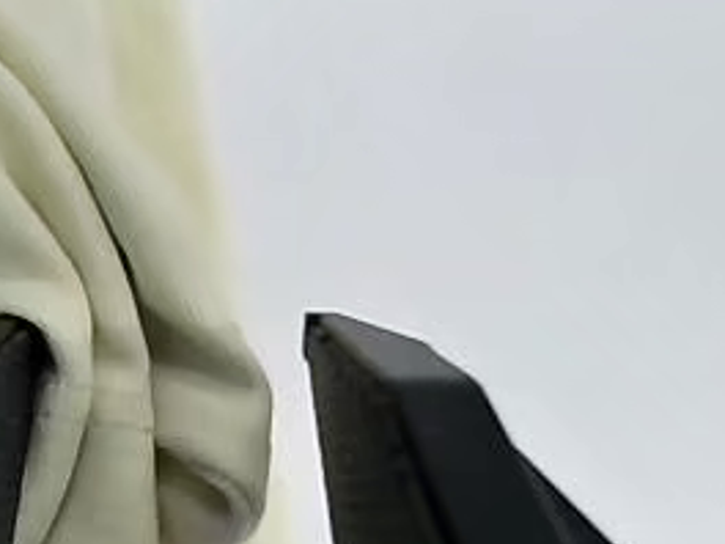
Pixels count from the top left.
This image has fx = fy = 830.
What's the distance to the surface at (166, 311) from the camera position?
About 9.7cm from the camera.
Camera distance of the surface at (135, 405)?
Looks like 9.3cm.
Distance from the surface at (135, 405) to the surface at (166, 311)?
1.2cm
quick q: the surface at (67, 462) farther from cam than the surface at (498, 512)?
yes
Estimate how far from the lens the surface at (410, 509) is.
Maybe 6.7cm.
